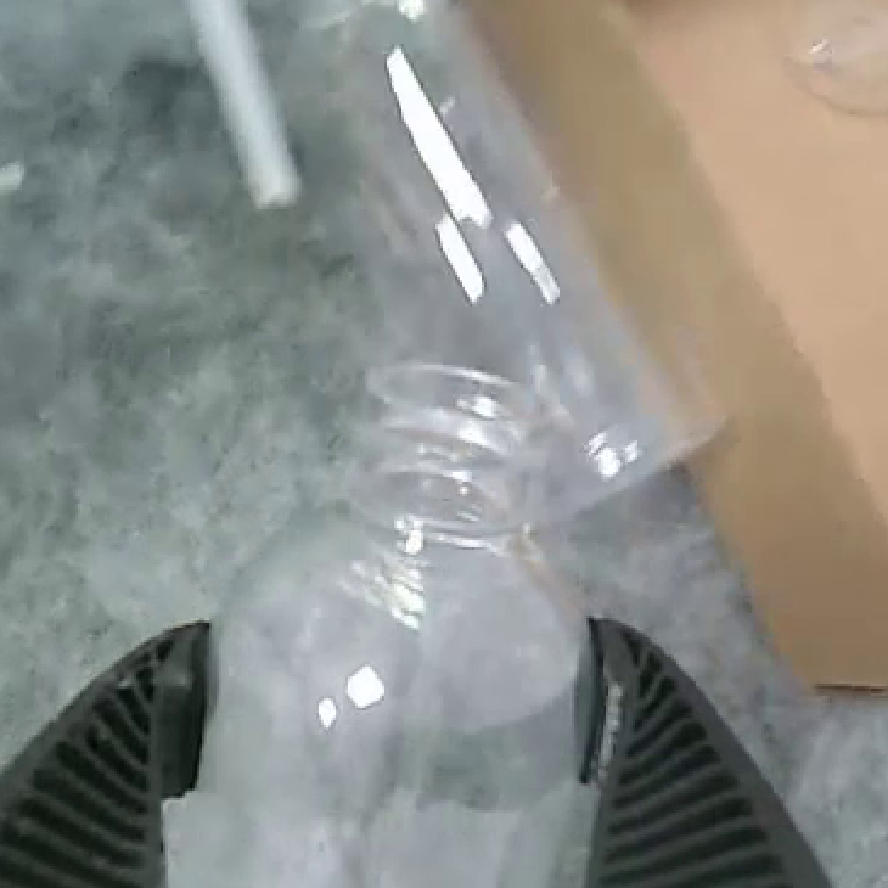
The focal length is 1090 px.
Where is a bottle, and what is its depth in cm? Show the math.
Pixel: (368, 835)
Opposite edges: (212, 708), (578, 732)
Size in the image = √((578 - 212)² + (732 - 708)²) = 367 px
Real size ≈ 4.3 cm
Distance = focal length · real size / size in the image = 1090 · 4.3 / 367 = 12.8 cm
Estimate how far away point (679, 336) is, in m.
0.194
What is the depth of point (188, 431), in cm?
19.6
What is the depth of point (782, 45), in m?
0.241
